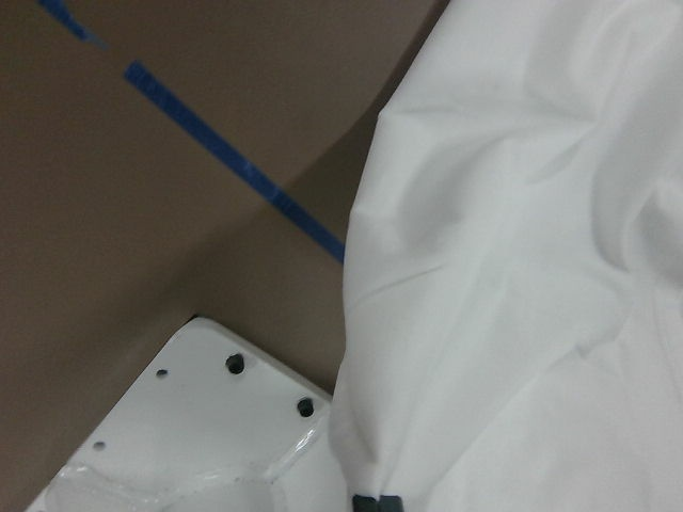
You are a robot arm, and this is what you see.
<question>Need depth of the spot at pixel (212,444) from the camera. Measure in inches. No need to be exact.</question>
<answer>13 in</answer>
<question>What's the camera's distance to the spot at pixel (481,56)? Measure in inches. No need to be exact.</question>
<answer>10 in</answer>
<question>Estimate the camera's range to the spot at pixel (6,98). Measure in inches. No need to be exact.</question>
<answer>9 in</answer>
<question>How far is the spot at pixel (234,173) away from the spot at pixel (481,56)? Measure in inches. No need to be exact.</question>
<answer>6 in</answer>
<question>How far away from the viewer does the spot at pixel (439,158) sit? Measure in inches. No need to be exact.</question>
<answer>10 in</answer>
<question>Seen from the camera, which is farther off, the spot at pixel (174,459) or the spot at pixel (234,173)?</question>
<answer>The spot at pixel (174,459)</answer>
<question>Where along the depth axis is the spot at pixel (608,22), counting from the camera? Measure in inches. No need to be exact.</question>
<answer>10 in</answer>
